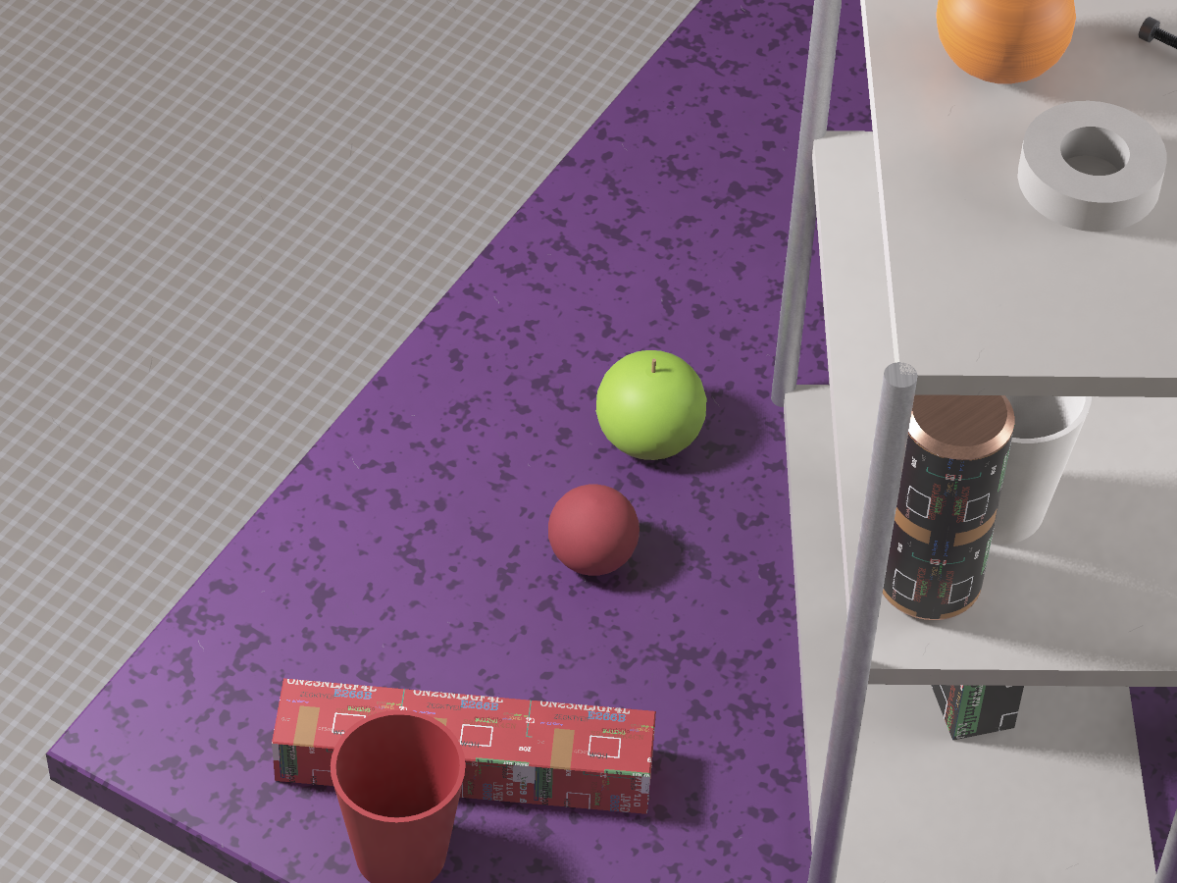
* **the box at (489, 740) distance from viewpoint:** 1.77 m
* **the spot at pixel (936, 479) distance from viewpoint:** 1.50 m
* **spatial distance the can at (947, 502) to the box at (489, 740):** 0.37 m
* **Euclidean the ball at (593, 530)–the spot at pixel (1094, 18):** 0.47 m
* **range the spot at pixel (443, 759) to the spot at pixel (819, 10):** 0.45 m
* **camera range to the spot at pixel (1094, 18):** 1.55 m
